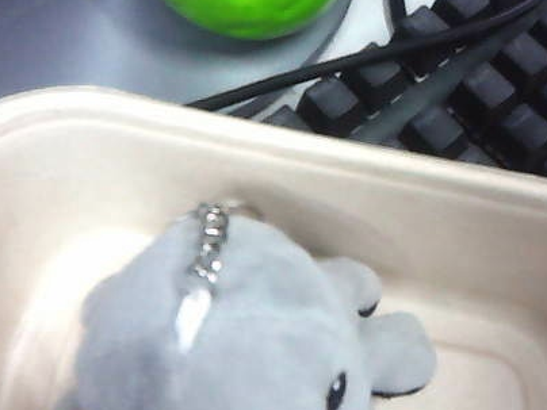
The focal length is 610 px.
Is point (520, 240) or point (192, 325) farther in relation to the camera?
point (520, 240)

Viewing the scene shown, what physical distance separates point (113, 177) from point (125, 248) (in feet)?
0.08

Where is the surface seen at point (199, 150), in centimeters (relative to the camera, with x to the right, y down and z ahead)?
(-1.7, -1.3, 14.6)

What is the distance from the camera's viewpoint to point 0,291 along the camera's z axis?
16.1 centimetres

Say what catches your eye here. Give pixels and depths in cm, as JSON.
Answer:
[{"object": "fluffy octopus", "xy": [236, 367], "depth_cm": 10.8}, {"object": "paper lunch box", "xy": [424, 163], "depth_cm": 13.5}]

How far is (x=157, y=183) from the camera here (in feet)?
0.51

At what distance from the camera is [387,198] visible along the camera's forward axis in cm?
14.4

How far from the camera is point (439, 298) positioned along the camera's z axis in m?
0.17

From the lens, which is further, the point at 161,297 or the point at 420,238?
the point at 420,238

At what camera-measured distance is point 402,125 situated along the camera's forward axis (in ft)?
0.65

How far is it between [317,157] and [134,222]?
0.06 m

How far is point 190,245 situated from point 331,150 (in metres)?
0.04

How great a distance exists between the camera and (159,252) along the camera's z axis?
0.12 metres

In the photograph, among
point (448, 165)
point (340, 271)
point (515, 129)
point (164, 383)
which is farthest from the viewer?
point (515, 129)

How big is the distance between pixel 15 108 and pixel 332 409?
9.4cm

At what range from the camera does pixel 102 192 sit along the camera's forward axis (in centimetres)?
16.0

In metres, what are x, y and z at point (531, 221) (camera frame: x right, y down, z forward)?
(0.060, 0.004, 0.139)

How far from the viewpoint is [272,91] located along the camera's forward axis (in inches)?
7.87
